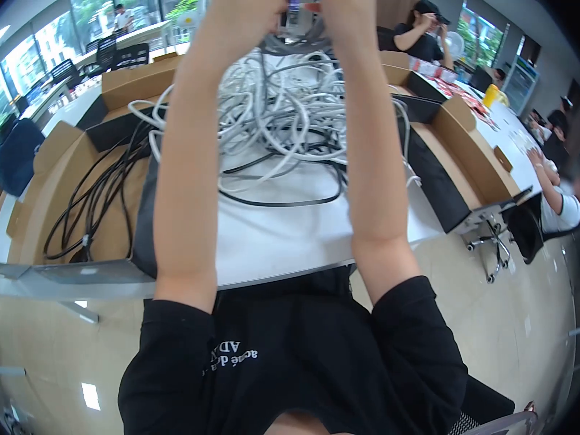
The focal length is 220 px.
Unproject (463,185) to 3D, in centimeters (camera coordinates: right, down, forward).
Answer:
(43.5, -8.2, 42.6)

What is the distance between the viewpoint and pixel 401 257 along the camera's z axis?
0.789 ft

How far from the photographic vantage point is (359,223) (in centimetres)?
26.2

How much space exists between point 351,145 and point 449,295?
4.665ft

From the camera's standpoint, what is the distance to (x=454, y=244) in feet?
4.164

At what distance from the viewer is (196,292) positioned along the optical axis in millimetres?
204

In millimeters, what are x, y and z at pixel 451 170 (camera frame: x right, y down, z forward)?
(412, -120, 445)

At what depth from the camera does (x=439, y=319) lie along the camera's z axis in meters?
0.186

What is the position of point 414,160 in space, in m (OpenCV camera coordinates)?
(0.259, -0.118, 0.400)

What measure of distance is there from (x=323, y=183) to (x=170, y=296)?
0.284 metres

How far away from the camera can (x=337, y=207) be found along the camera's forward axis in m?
0.341

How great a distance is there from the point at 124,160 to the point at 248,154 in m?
0.231

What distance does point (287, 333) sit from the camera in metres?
0.214

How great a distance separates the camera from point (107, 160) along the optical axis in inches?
13.72

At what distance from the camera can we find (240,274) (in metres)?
0.276
